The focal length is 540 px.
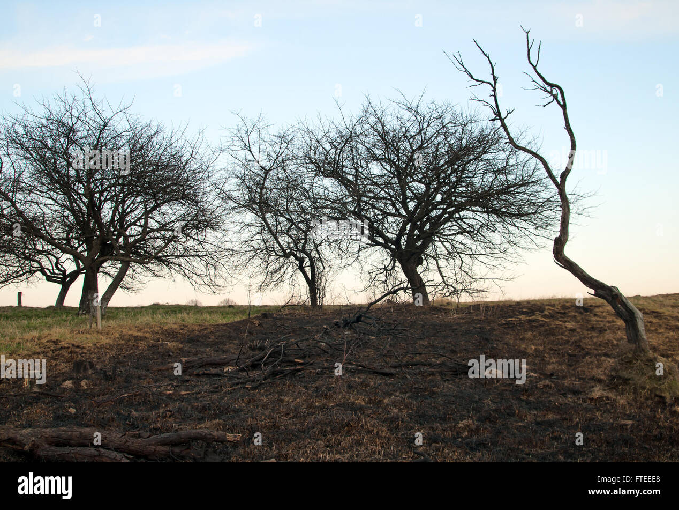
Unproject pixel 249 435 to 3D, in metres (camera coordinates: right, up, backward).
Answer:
(-1.21, -2.42, -7.31)

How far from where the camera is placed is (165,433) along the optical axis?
664 centimetres

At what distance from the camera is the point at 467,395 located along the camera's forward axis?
9.41 m

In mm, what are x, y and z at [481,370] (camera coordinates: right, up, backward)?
(2857, -2332, -10964)

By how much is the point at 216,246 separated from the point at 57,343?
9288 mm

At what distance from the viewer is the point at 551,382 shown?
33.9ft

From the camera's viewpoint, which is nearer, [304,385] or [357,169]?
[304,385]

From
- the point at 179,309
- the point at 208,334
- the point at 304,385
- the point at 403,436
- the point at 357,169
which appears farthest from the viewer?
the point at 179,309

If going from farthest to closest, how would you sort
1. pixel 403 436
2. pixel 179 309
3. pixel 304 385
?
pixel 179 309 > pixel 304 385 > pixel 403 436

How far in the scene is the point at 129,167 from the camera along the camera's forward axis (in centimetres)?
2041

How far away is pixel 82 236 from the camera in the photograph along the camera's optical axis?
68.4 feet

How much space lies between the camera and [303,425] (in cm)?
767

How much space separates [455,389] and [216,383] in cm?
458

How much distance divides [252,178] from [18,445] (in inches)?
709

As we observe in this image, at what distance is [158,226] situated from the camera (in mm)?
22368

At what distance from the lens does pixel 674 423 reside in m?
7.98

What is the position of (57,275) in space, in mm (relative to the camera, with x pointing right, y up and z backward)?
(-12644, -910, -24316)

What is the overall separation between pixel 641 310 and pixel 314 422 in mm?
13360

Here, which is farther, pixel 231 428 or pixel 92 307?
pixel 92 307

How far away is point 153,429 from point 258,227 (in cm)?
1623

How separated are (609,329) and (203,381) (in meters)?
10.8

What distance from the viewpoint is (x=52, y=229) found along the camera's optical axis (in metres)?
20.7
